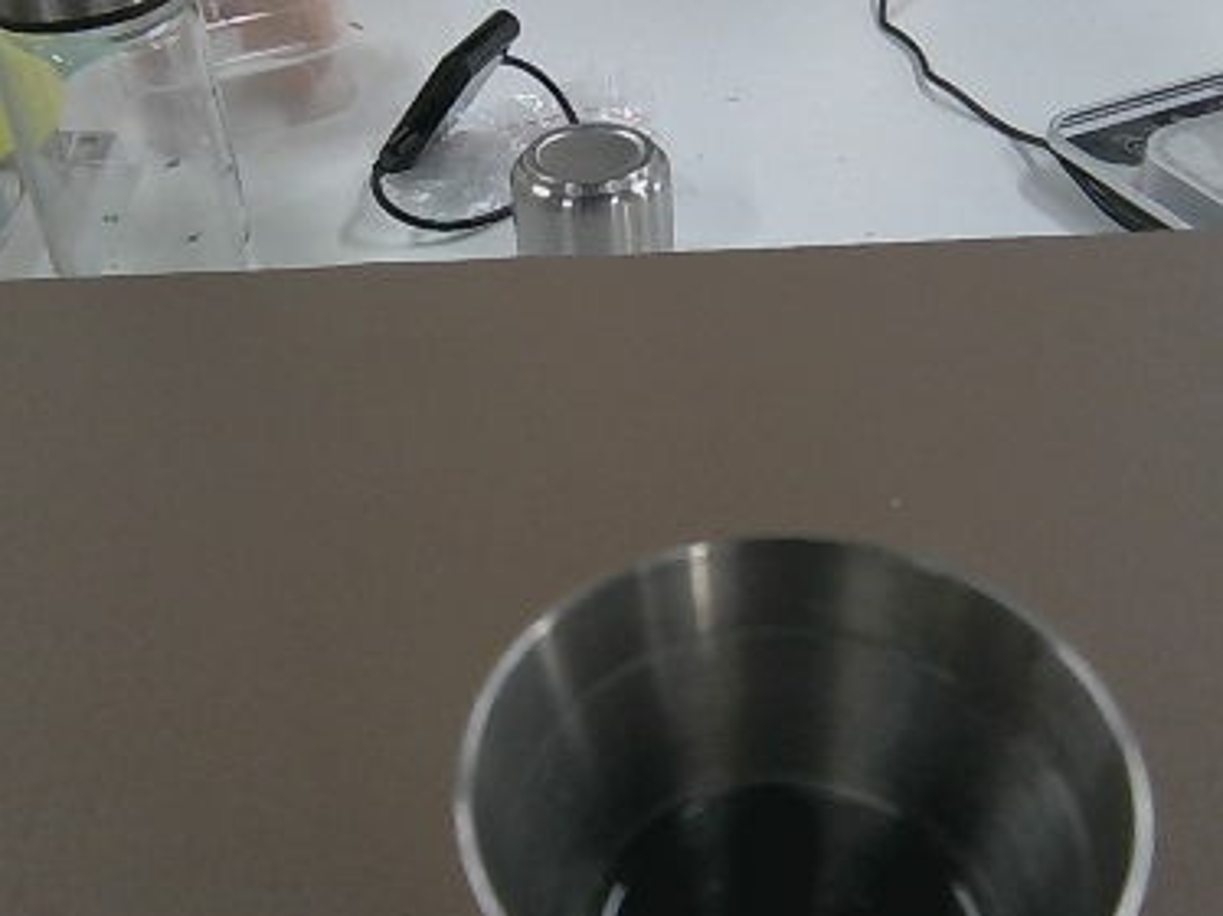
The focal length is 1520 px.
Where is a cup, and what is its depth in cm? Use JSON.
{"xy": [809, 826], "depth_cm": 13.1}
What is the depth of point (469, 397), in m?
0.339
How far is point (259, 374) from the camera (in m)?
0.350
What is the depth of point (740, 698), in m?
0.130
